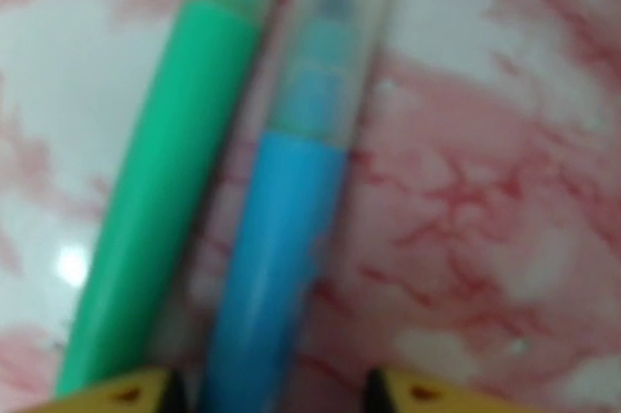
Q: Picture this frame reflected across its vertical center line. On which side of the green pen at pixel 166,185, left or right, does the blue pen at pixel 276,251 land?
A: left
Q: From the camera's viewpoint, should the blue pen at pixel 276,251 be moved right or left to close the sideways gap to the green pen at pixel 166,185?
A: left
